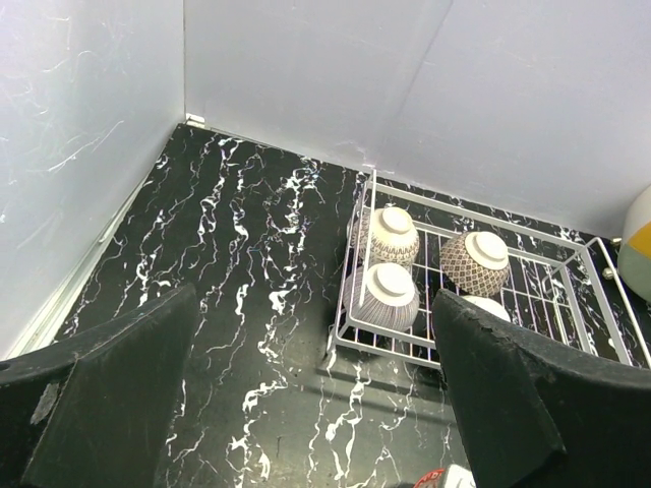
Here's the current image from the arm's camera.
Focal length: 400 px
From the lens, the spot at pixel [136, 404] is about 0.101 m away.
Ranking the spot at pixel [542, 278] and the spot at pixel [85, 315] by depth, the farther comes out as the spot at pixel [542, 278].
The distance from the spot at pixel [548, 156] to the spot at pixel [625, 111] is 0.134 m.
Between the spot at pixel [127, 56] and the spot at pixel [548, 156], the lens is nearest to the spot at pixel [127, 56].
